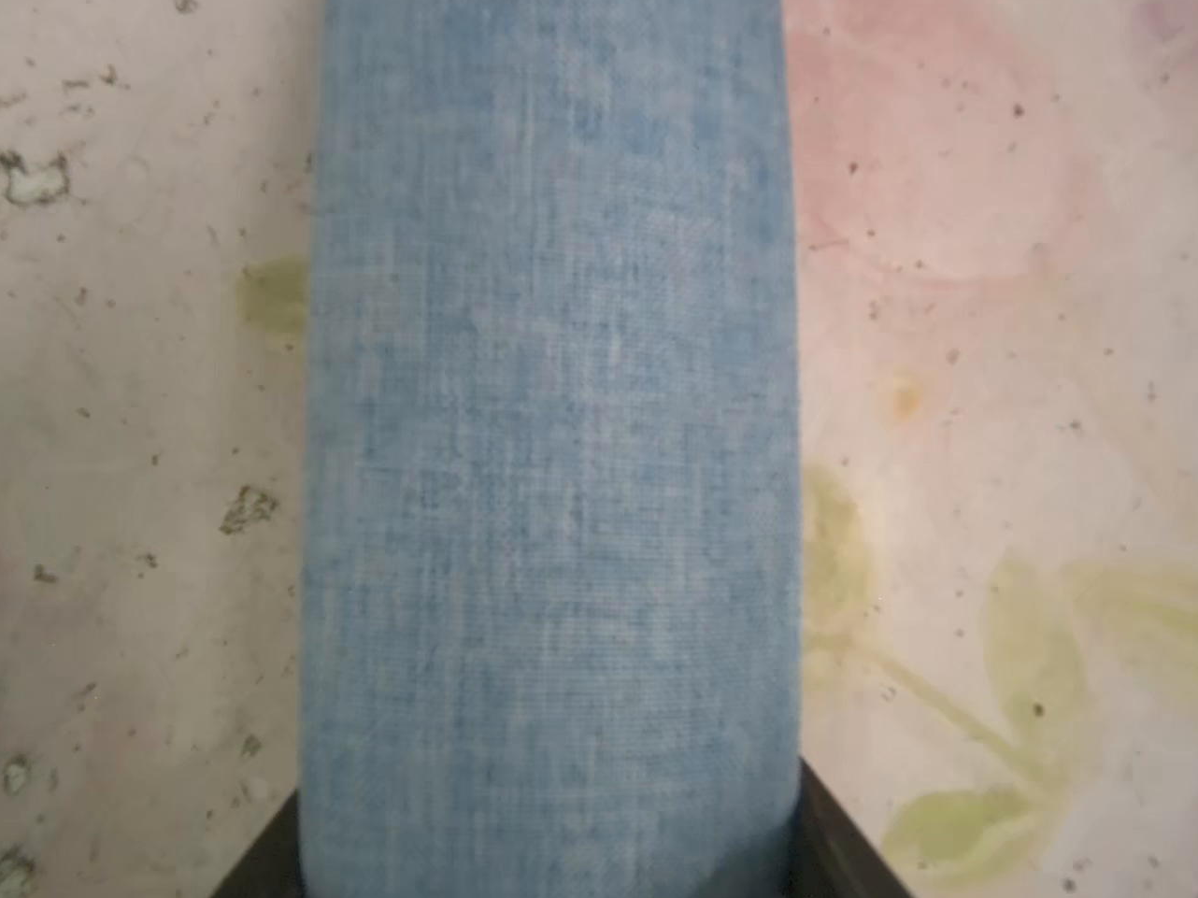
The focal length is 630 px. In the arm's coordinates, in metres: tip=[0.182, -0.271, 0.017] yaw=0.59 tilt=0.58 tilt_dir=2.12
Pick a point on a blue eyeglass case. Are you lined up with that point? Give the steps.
Blue eyeglass case: pixel (546, 427)
Spot straight below the gripper: (553, 788)
Offset right in the picture: about -0.001 m
Offset up in the picture: about 0.047 m
Picture right, in the arm's axes = (cos(yaw), sin(yaw)) = (cos(0.59), sin(0.59)) = (0.831, 0.556)
Picture up, in the arm's axes = (-sin(yaw), cos(yaw)) = (-0.556, 0.831)
Move = offset right * picture right + offset up * picture up = -0.001 * (0.831, 0.556) + 0.047 * (-0.556, 0.831) = (-0.027, 0.039) m
Goal = tip + move = (0.182, -0.271) + (-0.027, 0.039) = (0.155, -0.232) m
Distance to move = sqrt((-0.027)^2 + 0.039^2) = 0.047 m
Lined up (within 0.02 m)? 0.047 >= 0.02, so no
